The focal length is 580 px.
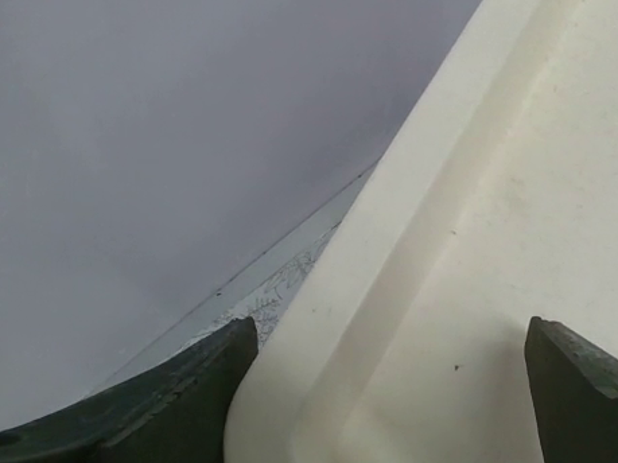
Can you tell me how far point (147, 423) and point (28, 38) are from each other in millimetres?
218

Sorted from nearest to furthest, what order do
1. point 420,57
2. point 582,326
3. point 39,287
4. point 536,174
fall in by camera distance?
point 582,326 < point 536,174 < point 39,287 < point 420,57

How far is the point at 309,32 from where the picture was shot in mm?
343

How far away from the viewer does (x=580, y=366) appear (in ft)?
0.325

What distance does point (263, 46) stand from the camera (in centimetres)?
33.1

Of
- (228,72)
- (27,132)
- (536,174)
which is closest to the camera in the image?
(536,174)

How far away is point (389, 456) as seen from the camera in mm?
145

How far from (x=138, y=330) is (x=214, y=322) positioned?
52 millimetres

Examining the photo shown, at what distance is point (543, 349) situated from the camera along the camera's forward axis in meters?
0.124

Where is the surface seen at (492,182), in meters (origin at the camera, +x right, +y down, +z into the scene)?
(0.057, -0.015, 0.176)

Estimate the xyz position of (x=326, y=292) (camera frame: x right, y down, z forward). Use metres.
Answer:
(0.004, 0.014, 0.133)

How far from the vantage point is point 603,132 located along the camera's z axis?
17.8 cm

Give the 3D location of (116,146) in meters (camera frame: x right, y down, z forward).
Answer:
(-0.095, -0.043, 0.317)

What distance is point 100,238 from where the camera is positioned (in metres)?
0.353

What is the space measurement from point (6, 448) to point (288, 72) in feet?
1.006

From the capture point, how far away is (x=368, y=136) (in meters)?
0.449

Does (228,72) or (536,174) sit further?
(228,72)

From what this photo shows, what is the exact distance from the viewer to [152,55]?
294 millimetres

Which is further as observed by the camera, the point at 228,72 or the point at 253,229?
the point at 253,229

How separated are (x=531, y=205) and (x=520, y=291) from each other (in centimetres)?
2.9

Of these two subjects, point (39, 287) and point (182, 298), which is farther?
point (182, 298)

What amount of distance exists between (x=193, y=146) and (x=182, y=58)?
0.188ft

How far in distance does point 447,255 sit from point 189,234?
0.259m
